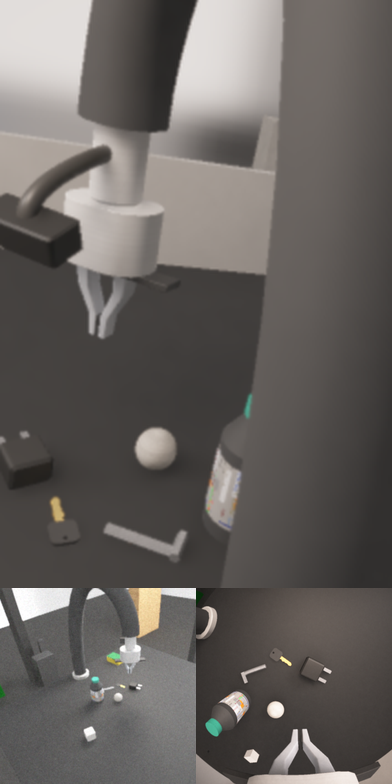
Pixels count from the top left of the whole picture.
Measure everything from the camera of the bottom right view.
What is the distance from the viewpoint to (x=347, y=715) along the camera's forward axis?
9.95 inches

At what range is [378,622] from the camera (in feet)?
0.57

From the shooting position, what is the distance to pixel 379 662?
203mm

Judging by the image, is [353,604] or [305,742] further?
[353,604]

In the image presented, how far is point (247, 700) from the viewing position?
235mm

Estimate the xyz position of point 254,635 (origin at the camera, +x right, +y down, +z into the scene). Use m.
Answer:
(-0.084, -0.108, 0.206)

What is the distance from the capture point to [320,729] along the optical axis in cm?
27.0

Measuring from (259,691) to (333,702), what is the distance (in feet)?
0.57

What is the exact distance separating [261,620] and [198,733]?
21.04 inches

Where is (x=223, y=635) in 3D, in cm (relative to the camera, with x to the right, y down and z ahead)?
(-17.2, -12.2, 20.7)

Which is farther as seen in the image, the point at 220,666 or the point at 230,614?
the point at 220,666

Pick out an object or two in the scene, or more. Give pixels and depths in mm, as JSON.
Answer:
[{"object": "bottle", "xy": [228, 712], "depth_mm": 168}, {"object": "plug", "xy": [313, 669], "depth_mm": 196}, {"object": "ball", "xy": [275, 709], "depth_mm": 218}, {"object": "block", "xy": [251, 756], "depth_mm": 291}, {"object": "hex key", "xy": [252, 671], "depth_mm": 223}]

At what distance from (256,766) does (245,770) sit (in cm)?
11.4

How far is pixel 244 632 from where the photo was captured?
0.20 metres

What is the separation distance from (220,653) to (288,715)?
0.760 ft

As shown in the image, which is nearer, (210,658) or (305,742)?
(305,742)

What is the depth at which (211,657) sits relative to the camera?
8.86 inches

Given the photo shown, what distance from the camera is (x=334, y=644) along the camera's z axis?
0.20m
